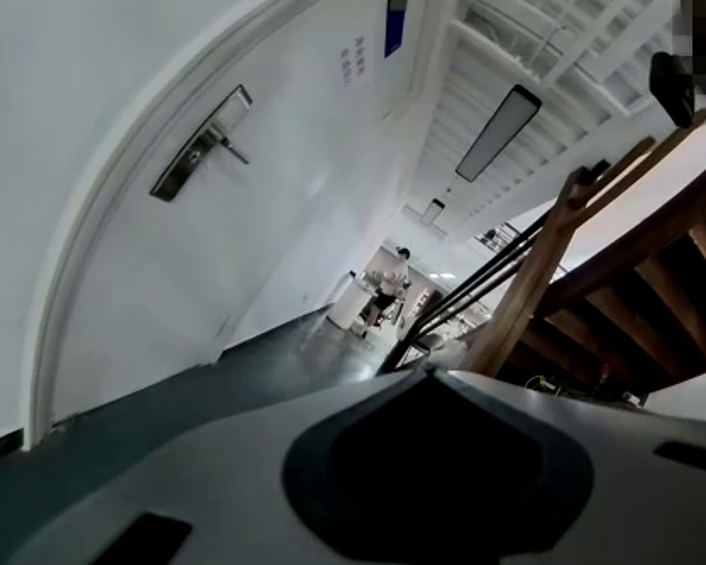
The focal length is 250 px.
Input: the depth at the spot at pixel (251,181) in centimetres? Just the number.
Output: 82.0
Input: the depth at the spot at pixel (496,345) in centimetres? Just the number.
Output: 116.6
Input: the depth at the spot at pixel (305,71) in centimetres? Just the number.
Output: 61.7
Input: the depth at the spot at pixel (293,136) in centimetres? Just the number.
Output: 81.8
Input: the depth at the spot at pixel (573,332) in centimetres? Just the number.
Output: 106.0
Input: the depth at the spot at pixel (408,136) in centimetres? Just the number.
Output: 185.3
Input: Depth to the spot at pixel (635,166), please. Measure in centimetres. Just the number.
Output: 63.3
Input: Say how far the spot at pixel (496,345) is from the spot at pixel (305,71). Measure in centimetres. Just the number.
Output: 141.9
